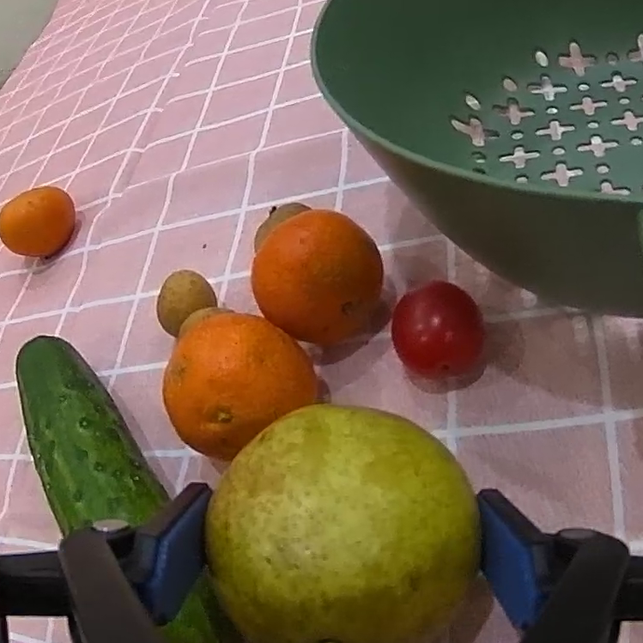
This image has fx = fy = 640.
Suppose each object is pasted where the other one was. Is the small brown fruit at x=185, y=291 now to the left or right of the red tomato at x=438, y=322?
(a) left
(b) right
b
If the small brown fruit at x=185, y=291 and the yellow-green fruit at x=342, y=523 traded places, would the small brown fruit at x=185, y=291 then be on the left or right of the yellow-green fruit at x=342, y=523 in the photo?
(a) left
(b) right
b
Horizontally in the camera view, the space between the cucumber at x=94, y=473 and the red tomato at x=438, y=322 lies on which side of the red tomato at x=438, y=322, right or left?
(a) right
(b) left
b
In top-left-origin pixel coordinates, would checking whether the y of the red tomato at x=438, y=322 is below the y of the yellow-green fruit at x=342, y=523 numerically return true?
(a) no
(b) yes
b
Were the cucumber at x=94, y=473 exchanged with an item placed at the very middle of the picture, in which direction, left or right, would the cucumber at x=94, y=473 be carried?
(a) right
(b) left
a
